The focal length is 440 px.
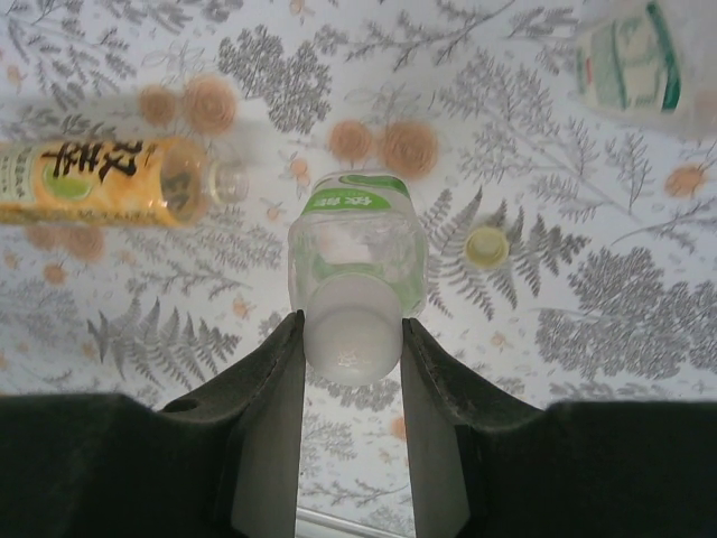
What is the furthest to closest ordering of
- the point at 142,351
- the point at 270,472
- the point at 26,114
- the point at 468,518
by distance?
the point at 142,351 → the point at 26,114 → the point at 270,472 → the point at 468,518

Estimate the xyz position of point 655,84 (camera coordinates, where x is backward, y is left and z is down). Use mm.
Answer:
(-172, -116, -72)

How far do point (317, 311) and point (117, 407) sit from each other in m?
0.097

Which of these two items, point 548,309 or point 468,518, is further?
point 548,309

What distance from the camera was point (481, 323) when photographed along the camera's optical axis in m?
0.339

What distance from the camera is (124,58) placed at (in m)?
0.315

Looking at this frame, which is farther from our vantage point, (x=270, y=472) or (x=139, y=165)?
(x=139, y=165)

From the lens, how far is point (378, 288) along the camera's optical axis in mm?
140

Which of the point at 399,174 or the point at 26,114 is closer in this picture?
the point at 399,174

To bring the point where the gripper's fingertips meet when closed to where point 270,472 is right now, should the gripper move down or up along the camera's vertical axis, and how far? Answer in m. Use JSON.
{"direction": "down", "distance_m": 0.021}

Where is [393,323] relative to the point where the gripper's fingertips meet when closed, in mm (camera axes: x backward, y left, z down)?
(11, -12, -2)

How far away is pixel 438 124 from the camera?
0.955ft

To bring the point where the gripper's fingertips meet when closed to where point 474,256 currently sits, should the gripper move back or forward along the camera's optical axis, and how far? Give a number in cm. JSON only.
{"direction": "forward", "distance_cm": 16.9}

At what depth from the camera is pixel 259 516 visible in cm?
7.8

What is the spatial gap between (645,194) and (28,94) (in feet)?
1.494

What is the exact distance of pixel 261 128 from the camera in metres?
0.314

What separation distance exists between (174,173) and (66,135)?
13.2 cm

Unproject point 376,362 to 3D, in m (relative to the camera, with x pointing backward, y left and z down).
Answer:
(-0.137, -0.005, 0.030)

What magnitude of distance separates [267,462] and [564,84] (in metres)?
0.278

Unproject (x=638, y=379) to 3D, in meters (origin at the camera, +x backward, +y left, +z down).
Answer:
(-0.331, -0.210, 0.085)

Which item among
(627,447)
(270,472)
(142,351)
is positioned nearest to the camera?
(627,447)

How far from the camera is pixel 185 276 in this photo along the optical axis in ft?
1.230

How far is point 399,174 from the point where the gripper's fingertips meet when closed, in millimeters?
182

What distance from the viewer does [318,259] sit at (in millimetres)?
163

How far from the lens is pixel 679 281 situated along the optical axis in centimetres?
29.9

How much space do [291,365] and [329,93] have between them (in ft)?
0.771

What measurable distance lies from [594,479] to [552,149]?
11.32 inches
